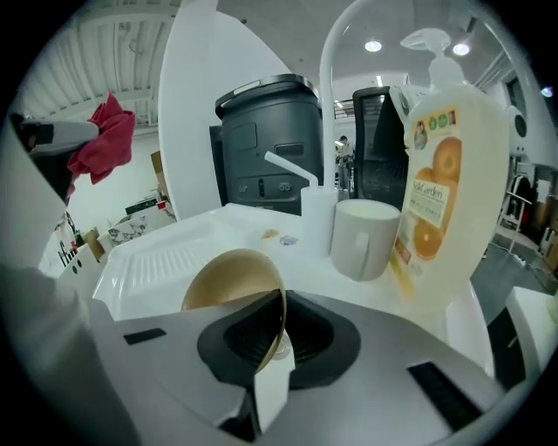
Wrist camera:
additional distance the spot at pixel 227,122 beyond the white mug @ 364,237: 42 cm
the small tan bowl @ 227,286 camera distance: 14 cm
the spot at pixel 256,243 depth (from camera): 29 cm
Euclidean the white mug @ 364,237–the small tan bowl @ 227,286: 17 cm
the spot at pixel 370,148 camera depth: 51 cm
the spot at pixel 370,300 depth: 13 cm
